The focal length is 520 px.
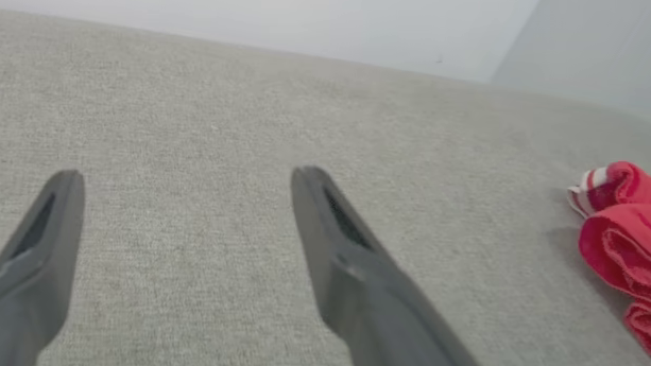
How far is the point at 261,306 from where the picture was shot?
0.240m

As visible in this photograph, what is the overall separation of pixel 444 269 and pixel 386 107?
17.0 cm

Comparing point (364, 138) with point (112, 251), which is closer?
point (112, 251)

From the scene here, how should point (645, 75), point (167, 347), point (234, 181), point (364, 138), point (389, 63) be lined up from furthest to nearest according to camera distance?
point (645, 75)
point (389, 63)
point (364, 138)
point (234, 181)
point (167, 347)

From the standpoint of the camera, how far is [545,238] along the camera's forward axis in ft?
1.208

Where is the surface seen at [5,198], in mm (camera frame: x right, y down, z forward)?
(-148, 10, 223)

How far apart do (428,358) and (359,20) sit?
27.03 inches

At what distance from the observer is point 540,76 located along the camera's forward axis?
0.925m

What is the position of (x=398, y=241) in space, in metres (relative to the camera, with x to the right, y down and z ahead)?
(0.038, 0.030, 0.308)

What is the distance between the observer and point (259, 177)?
0.995ft

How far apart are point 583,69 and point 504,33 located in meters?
0.202

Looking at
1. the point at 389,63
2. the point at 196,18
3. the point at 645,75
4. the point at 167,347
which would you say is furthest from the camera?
the point at 645,75

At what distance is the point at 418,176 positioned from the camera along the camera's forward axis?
36.9cm

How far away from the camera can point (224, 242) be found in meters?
0.257

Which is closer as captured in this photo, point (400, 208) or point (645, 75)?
point (400, 208)

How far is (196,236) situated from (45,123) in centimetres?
11.3

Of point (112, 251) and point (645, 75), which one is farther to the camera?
point (645, 75)

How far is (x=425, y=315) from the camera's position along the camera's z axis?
7.7 cm

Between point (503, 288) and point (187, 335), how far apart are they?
6.97 inches

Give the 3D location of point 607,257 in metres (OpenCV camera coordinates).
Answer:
(0.156, 0.039, 0.348)

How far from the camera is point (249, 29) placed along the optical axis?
2.156 feet

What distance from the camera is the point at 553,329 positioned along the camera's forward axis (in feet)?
1.013

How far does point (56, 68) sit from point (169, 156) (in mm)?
116
